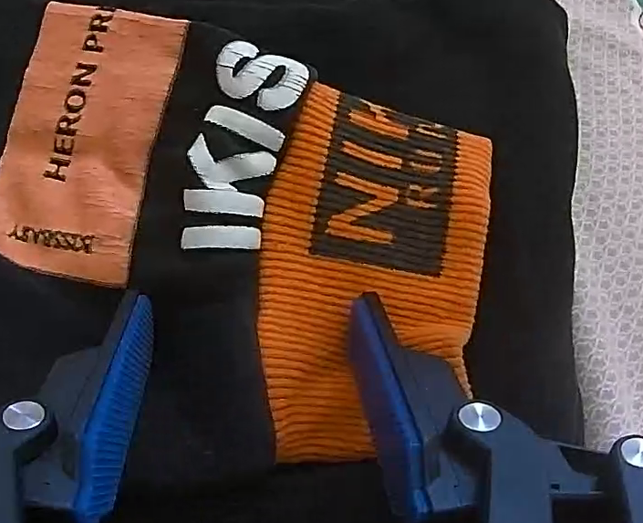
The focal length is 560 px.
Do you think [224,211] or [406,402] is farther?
[224,211]

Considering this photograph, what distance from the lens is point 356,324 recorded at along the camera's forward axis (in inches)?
4.34

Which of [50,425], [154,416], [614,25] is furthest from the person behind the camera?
[614,25]

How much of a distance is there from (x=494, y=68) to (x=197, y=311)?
4.31 inches

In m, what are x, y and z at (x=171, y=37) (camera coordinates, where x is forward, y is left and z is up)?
(0.128, 0.037, 0.056)

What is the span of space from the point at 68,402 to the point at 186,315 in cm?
3.5

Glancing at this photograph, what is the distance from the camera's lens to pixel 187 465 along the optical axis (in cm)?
10.1

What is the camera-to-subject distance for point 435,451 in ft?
0.259

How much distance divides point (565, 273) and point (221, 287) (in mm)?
86

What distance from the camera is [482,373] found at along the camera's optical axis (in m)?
0.122

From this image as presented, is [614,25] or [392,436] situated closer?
[392,436]

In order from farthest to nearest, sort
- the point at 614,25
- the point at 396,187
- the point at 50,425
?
the point at 614,25 → the point at 396,187 → the point at 50,425

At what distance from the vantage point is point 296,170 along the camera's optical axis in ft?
0.396

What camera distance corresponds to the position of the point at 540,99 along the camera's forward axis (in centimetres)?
15.2

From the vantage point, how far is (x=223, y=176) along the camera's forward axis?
0.392 ft

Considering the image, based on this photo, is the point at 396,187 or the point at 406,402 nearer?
the point at 406,402

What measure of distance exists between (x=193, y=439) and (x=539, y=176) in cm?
10.8

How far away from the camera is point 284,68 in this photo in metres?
0.126

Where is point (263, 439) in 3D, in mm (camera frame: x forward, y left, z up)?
(105, 11, -35)

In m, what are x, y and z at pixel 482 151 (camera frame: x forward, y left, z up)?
(0.131, -0.040, 0.026)

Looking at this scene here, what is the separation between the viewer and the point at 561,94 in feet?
0.501

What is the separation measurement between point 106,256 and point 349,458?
0.067m

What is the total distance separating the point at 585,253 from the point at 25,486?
146 mm
